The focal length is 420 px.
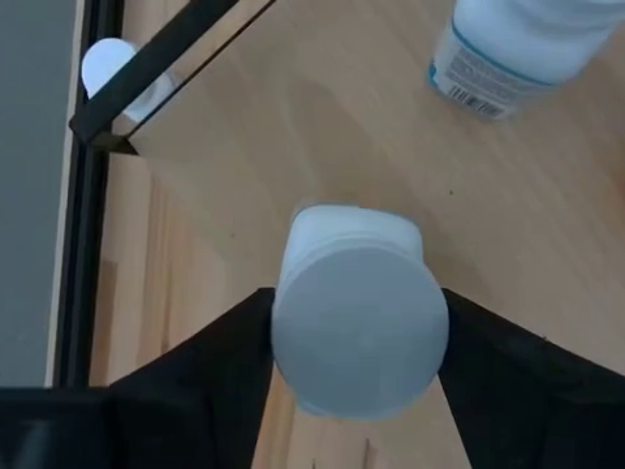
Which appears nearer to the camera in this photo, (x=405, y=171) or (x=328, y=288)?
(x=328, y=288)

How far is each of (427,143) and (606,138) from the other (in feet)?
0.219

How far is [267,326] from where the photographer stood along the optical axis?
90 mm

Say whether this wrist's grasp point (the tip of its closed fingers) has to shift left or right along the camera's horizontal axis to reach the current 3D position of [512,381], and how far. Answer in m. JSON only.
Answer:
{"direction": "right", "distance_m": 0.021}

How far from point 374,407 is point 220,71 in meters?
0.142

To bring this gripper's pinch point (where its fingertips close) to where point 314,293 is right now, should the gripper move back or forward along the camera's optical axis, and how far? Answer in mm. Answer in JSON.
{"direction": "back", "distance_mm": 18}

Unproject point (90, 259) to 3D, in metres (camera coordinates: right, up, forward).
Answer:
(-0.183, -0.021, 0.348)

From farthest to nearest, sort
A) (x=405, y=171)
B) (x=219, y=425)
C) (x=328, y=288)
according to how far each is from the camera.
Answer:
(x=405, y=171), (x=328, y=288), (x=219, y=425)

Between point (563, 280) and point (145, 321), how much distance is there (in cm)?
30.8

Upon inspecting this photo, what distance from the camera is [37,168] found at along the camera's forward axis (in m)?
1.273

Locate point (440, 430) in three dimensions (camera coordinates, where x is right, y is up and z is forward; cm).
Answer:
(5.4, -8.2, 17.4)

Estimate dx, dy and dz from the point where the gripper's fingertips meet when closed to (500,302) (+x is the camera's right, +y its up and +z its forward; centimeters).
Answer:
(6.3, -0.7, 5.8)

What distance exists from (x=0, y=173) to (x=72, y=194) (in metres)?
1.230

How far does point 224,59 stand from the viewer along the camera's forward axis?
17.3 cm

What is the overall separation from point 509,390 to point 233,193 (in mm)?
134

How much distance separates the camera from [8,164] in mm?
1286

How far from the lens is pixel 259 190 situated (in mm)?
176

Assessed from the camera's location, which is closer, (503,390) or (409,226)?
(503,390)

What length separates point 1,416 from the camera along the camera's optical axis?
34 mm

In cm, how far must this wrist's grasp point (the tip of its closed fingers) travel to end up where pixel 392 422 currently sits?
9.2

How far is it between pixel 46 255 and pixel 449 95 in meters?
1.429

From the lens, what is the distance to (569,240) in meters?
0.162

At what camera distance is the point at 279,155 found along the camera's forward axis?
174 mm

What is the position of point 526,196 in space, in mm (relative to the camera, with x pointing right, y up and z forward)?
(84, 15, 163)

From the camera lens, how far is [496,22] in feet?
0.314

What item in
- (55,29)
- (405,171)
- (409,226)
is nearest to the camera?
(409,226)

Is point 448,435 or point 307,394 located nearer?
point 307,394
